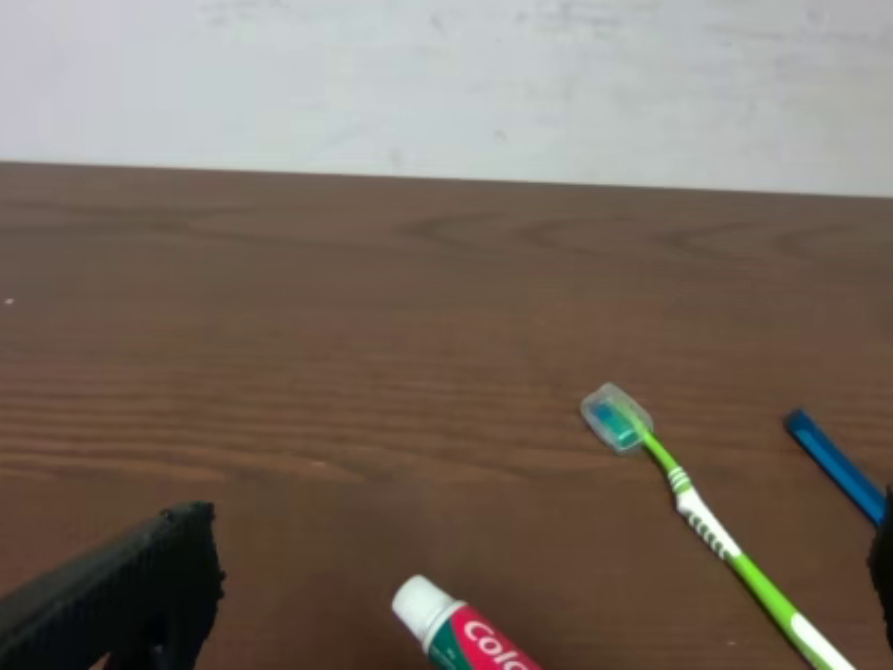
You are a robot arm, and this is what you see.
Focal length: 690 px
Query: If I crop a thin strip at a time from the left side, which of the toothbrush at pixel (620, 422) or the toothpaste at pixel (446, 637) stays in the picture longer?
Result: the toothbrush
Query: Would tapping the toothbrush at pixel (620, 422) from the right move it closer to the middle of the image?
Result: yes
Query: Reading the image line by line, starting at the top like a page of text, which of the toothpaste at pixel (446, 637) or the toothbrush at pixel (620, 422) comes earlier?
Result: the toothbrush
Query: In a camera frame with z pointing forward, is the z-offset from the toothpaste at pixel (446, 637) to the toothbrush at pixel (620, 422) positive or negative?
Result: positive
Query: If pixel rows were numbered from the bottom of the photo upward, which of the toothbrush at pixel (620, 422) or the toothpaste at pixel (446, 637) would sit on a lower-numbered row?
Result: the toothpaste
